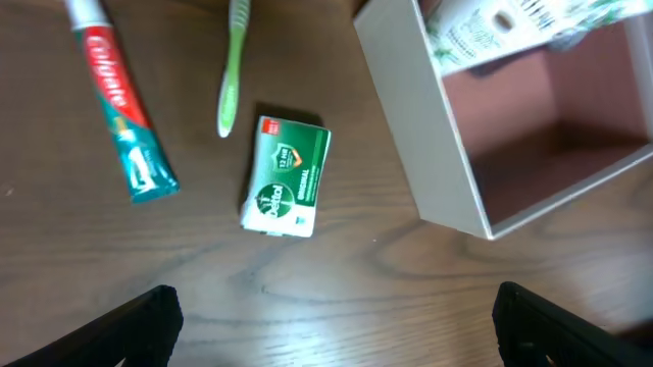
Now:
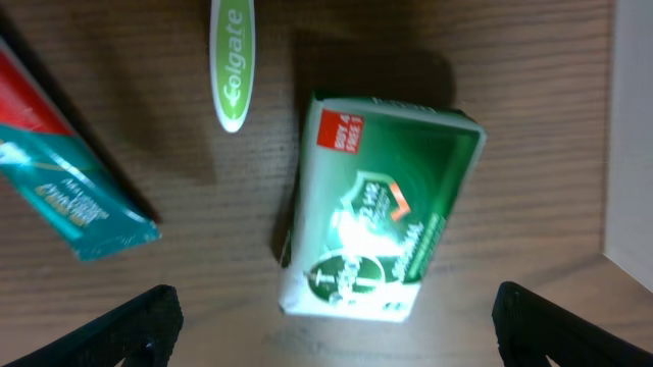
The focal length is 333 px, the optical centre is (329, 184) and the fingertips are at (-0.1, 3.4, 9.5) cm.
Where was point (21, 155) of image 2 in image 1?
[131, 136]
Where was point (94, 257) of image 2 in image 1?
[140, 201]
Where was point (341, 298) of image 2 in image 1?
[273, 213]
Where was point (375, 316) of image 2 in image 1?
[293, 230]
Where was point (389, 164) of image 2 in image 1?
[291, 140]
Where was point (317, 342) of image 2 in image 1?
[261, 285]
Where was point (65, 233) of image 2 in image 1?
[131, 185]
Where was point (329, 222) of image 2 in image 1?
[266, 168]
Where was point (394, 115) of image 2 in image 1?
[291, 122]
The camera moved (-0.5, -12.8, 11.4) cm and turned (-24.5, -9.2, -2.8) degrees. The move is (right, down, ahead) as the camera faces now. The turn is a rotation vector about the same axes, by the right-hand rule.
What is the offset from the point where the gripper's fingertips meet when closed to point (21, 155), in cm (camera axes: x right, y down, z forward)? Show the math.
Same point in image 1: (131, 136)
Lens distortion: small
Without the rotation = (131, 136) rotated by (24.5, 9.2, 2.8) degrees = (178, -28)
Shift in y = -28 − 155 = -183 px
Pixels from centre = -28 − 184 = -212 px
Depth = (focal length × move down − pixels from centre × move ahead) / shift = (333 × (-12.8) − (-212) × 11.4) / (-183) = (-4262.4 − (-2416.8)) / (-183) = -1845.6 / (-183) = 10.1 cm
Right of the camera ≈ -9.5 cm
Down from the camera ≈ -0.9 cm
Offset = (right, down, depth) − fingertips = (-9.5, -0.9, 10.1) − (-0.1, 3.4, 9.5) = (-9.4, -4.3, 0.6) cm
Would the fingertips close on that exact spot? no
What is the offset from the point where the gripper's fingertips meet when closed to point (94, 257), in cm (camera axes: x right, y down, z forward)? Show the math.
Same point in image 1: (140, 201)
Lens distortion: small
Without the rotation = (140, 201) rotated by (24.5, 9.2, 2.8) degrees = (198, 48)
Shift in y = 48 − 257 = -209 px
Pixels from centre = 48 − 184 = -136 px
Depth = (focal length × move down − pixels from centre × move ahead) / shift = (333 × (-12.8) − (-136) × 11.4) / (-209) = (-4262.4 − (-1550.4)) / (-209) = -2712 / (-209) = 13.0 cm
Right of the camera = (x − centre x) × depth / focal length = (94 − 329) × 13.0 / 333 = -9.2 cm
Down from the camera = (y − centre y) × depth / focal length = (257 − 184) × 13.0 / 333 = 2.8 cm
Offset = (right, down, depth) − fingertips = (-9.2, 2.8, 13.0) − (-0.1, 3.4, 9.5) = (-9.1, -0.6, 3.5) cm
Would the fingertips close on that exact spot? no
